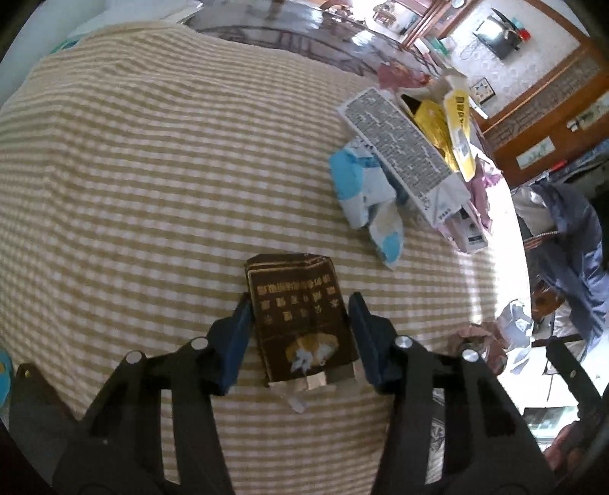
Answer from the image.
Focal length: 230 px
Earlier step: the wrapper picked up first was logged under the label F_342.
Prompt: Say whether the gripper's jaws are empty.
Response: No, there is a brown wrapper between them.

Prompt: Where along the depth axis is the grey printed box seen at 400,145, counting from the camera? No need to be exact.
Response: 14 cm.

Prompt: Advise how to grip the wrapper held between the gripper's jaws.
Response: Gently, so it isn't crushed.

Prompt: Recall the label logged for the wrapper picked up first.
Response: F_342

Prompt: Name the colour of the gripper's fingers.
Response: The gripper's fingers are black.

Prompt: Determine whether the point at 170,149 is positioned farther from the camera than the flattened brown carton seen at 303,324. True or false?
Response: True.

